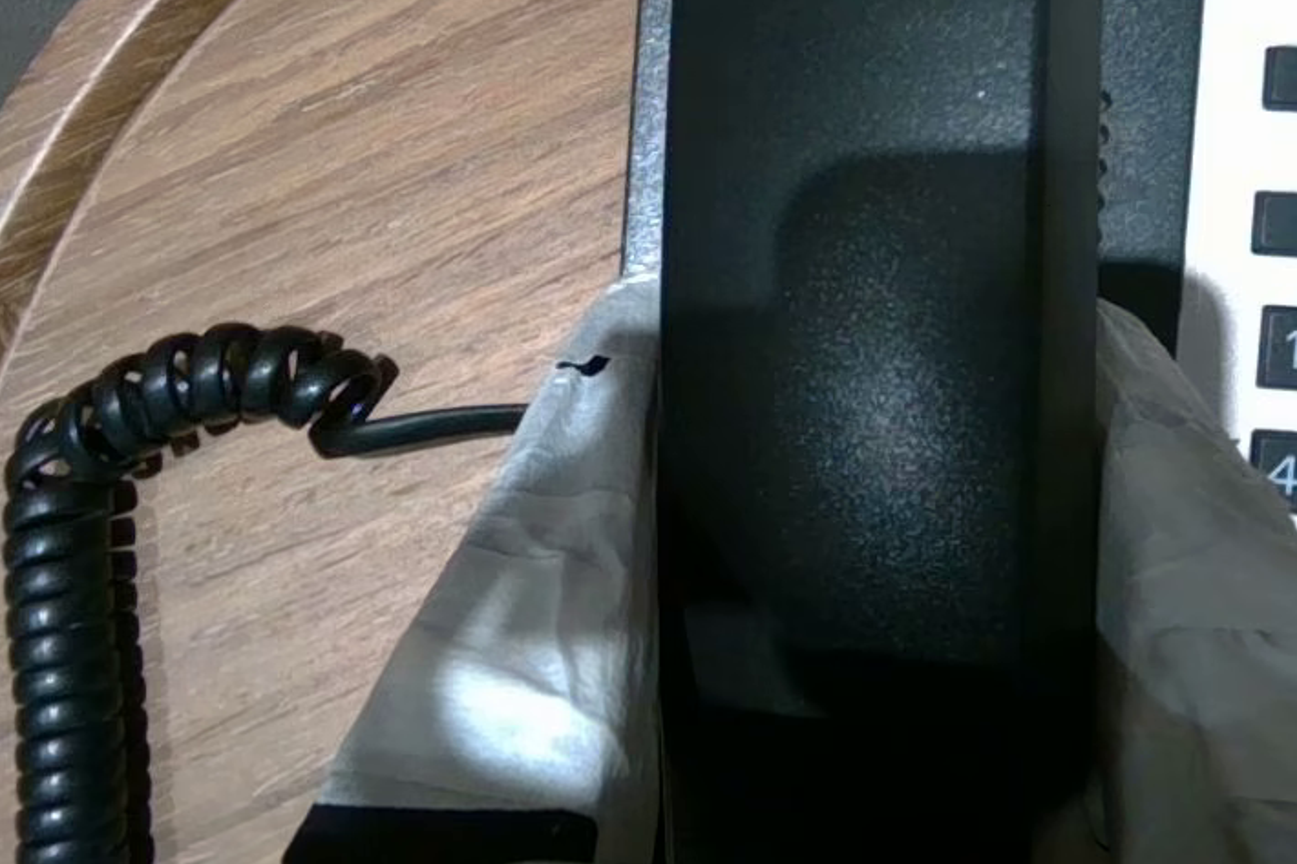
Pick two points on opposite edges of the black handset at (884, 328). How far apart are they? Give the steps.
Real span ≈ 3.3 cm
Edges: (664, 313), (1094, 344)
Span in pixels = √((1094 − 664)² + (344 − 313)²) = 431 px
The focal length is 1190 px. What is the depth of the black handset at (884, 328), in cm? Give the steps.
Distance from the camera = focal length × real span / span in pixels = 1190 × 3.3 / 431 = 9.1 cm
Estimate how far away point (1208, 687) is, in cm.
7.1
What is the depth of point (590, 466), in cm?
8.8
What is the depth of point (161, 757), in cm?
20.2
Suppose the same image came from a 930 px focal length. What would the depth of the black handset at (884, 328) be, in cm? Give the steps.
Distance from the camera = focal length × real span / span in pixels = 930 × 3.3 / 431 = 7.1 cm
